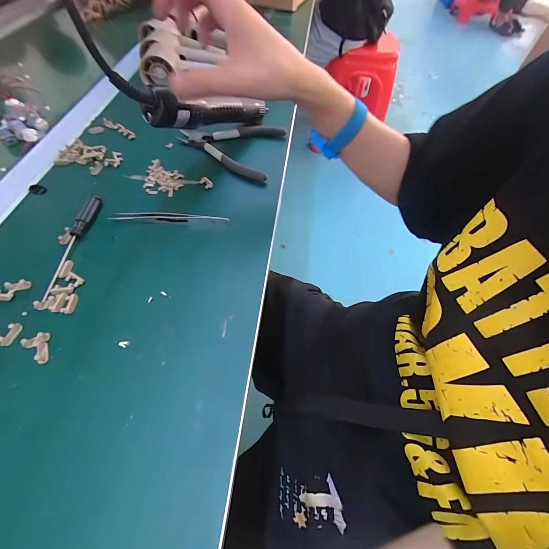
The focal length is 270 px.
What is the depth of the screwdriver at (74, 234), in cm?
28.6
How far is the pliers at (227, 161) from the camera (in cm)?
39.2
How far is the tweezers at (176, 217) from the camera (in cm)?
30.8
